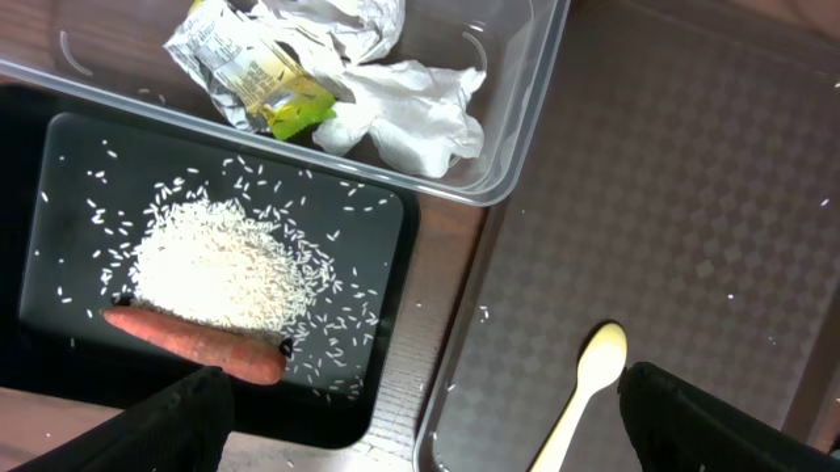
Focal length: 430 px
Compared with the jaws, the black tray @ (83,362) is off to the left.
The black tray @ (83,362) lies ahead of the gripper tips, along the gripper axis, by 0.162 metres.
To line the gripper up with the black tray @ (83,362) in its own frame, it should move 0.245 metres left and 0.144 metres down.
